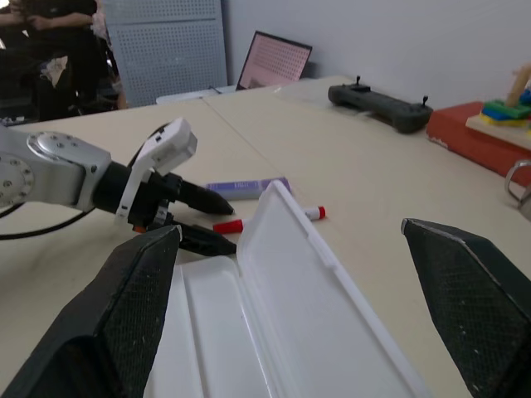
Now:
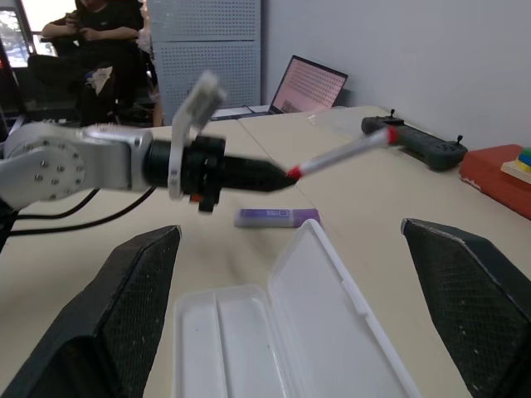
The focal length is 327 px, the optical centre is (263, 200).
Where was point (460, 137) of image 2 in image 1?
[425, 98]
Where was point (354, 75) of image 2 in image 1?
[319, 46]
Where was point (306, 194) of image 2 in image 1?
[274, 164]
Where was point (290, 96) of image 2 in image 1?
[256, 73]
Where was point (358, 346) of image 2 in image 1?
[328, 301]
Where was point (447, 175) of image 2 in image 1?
[415, 136]
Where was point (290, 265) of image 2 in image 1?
[258, 232]
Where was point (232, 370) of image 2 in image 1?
[204, 344]
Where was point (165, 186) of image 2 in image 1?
moved
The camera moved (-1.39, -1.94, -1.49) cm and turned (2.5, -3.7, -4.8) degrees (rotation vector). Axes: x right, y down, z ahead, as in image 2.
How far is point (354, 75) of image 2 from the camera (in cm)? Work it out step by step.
Match in image 1: (319, 46)
Lens distortion: small
Corrected for the turn = (319, 46) rotated by (-2.5, 3.7, 4.8) degrees = (352, 67)
Parallax in y = 67 - 75 = -8 px, too small to triangulate
Depth ~ 98.3 cm
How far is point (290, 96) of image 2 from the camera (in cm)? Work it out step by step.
Match in image 1: (256, 73)
Lens distortion: small
Corrected for the turn = (256, 73) rotated by (-2.5, 3.7, 4.8) degrees = (287, 90)
Parallax in y = 90 - 96 = -6 px, too small to triangulate
Depth ~ 118.7 cm
